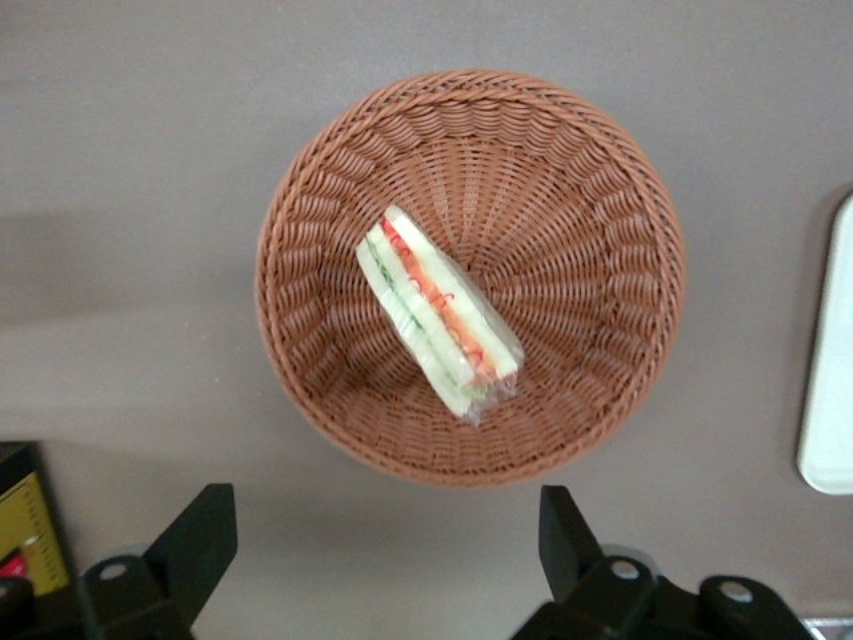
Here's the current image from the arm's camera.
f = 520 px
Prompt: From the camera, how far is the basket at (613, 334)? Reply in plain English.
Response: About 39.0 cm from the camera.

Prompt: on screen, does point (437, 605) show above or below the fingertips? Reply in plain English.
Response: In the photo, point (437, 605) is below the fingertips.

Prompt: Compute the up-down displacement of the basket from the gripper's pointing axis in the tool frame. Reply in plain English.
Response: Nudge it 0.9 cm up.

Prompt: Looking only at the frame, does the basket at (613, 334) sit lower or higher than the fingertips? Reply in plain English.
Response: In the frame, the basket at (613, 334) appears higher than the fingertips.

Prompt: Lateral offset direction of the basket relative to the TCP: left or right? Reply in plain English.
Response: For the basket, it's right.

